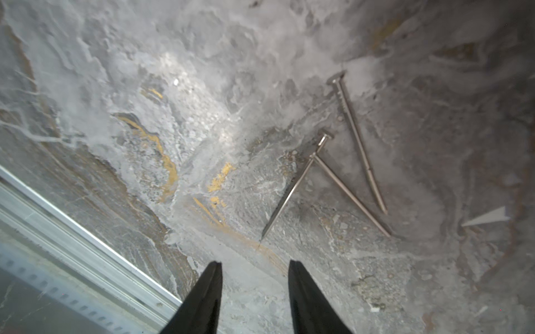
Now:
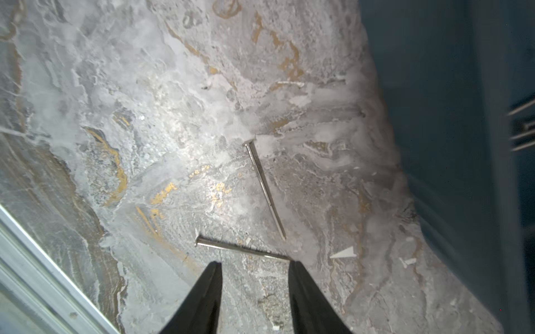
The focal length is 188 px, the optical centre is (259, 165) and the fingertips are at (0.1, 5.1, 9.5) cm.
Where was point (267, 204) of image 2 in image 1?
[362, 167]
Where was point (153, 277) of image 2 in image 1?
[226, 268]
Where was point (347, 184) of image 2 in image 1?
[511, 110]
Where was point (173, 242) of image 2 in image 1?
[242, 231]
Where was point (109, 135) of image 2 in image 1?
[143, 117]
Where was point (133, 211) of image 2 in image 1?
[191, 204]
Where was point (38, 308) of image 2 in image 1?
[129, 300]
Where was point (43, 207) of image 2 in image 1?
[103, 212]
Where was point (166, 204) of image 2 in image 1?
[227, 190]
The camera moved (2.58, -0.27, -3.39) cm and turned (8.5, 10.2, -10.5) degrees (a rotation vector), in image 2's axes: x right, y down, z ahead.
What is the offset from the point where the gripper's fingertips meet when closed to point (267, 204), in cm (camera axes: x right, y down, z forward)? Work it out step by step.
In image 1: (362, 167)
Lens distortion: small
Without the rotation = (362, 167) rotated by (-8.5, -10.2, 10.5) degrees = (319, 209)
Disparity in x = 319 - 267 = 52 px
Pixels from centre = 319 - 259 = 60 px
Depth = (focal length * move right - pixels from centre * move ahead) / disparity = (188 * 2.58 - 60 * (-3.39)) / 52 = (485.04 - (-203.4)) / 52 = 688.44 / 52 = 13.2 cm
Right of the camera ~ 0.5 cm
Down from the camera ~ 2.6 cm
From the fingertips = (right, down, depth) - fingertips = (0.5, 2.6, 13.2) - (0.1, 5.1, 9.5) = (0.4, -2.5, 3.7) cm
Between the fingers? no
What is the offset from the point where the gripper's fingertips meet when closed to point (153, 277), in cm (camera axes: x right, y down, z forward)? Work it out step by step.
In image 1: (226, 268)
Lens distortion: small
Without the rotation = (226, 268) rotated by (-8.5, -10.2, 10.5) degrees = (160, 303)
Disparity in y = 303 - 277 = 26 px
Pixels from centre = 303 - 165 = 138 px
Depth = (focal length * move down - pixels from centre * move ahead) / disparity = (188 * (-0.27) - 138 * (-3.39)) / 26 = (-50.76 - (-467.82)) / 26 = 417.06 / 26 = 16.0 cm
Right of the camera ~ -9.1 cm
Down from the camera ~ 8.9 cm
From the fingertips = (right, down, depth) - fingertips = (-9.1, 8.9, 16.0) - (0.1, 5.1, 9.5) = (-9.2, 3.8, 6.5) cm
Between the fingers? no
